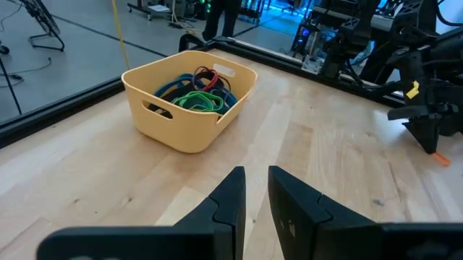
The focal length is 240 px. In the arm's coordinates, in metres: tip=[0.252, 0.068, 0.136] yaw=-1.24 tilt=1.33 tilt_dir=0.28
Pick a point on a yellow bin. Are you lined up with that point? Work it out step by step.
Yellow bin: pixel (187, 132)
Going straight down, the gripper lands: below the image
Offset right in the image ~ -0.048 m
Offset up in the image ~ 0.158 m
Image right, in the arm's axes = (cos(yaw), sin(yaw)) = (cos(-1.24), sin(-1.24)) = (0.325, -0.946)
Image up, in the arm's axes = (-sin(yaw), cos(yaw)) = (0.946, 0.325)
Move = offset right * image right + offset up * image up = -0.048 * (0.325, -0.946) + 0.158 * (0.946, 0.325) = (0.134, 0.097) m
Target = tip + move = (0.252, 0.068) + (0.134, 0.097) = (0.386, 0.165) m
Distance to move = sqrt(0.134**2 + 0.097**2) = 0.165 m
Lined up (within 0.02 m)? 0.165 >= 0.02, so no
